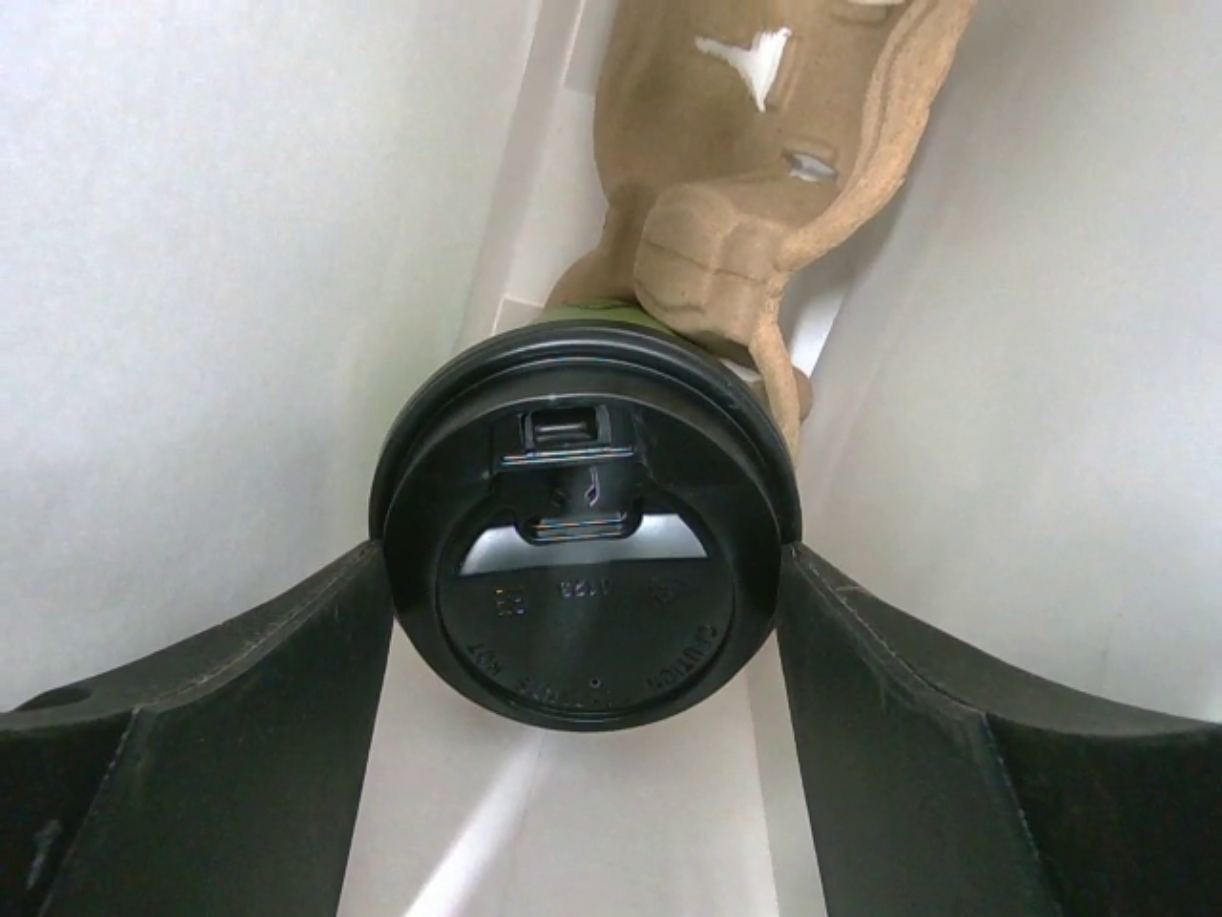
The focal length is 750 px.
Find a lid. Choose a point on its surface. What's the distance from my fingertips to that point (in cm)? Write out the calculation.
Where the fingertips would meet: at (584, 562), depth: about 14.9 cm
Lid: at (583, 507), depth: about 13.6 cm
Ahead = object depth - fingertip depth = 13.6 - 14.9 = -1.3 cm
Right of the fingertips: about 0.0 cm
Down from the fingertips: about -1.2 cm
Straight-line distance = sqrt(ahead^2 + right^2 + down^2) = sqrt((-1.3)^2 + 0.0^2 + (-1.2)^2) = 1.8 cm
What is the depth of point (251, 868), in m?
0.087
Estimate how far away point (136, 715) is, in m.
0.067
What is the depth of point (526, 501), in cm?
13.6
